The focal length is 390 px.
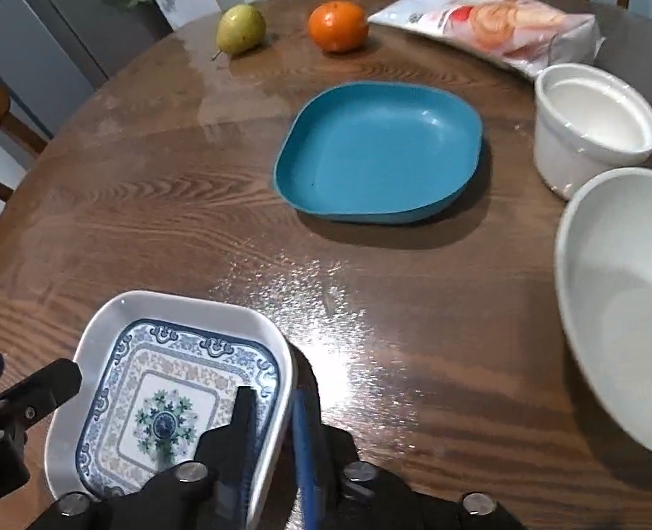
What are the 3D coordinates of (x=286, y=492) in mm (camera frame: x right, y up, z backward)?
(-17, -112, -167)

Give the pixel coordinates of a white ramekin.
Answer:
[588,132]

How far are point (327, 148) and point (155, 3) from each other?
1.35 meters

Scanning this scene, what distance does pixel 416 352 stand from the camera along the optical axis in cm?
19.2

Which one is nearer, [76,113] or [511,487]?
[511,487]

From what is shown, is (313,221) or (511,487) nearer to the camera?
(511,487)

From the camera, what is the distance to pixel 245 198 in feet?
0.91

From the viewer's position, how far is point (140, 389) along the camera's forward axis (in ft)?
0.67

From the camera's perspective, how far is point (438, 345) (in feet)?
0.63

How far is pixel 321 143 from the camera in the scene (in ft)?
0.91

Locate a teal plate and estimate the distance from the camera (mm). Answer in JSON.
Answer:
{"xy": [382, 149], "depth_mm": 266}

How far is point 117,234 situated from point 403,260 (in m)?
0.23

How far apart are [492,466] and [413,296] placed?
0.10 meters

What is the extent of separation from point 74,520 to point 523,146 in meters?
0.30

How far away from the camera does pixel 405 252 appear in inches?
8.82

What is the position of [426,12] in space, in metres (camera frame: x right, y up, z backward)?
(0.112, 0.263, -0.336)

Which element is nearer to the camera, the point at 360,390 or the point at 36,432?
the point at 360,390

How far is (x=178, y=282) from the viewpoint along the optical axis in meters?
0.25

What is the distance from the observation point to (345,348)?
0.20 m
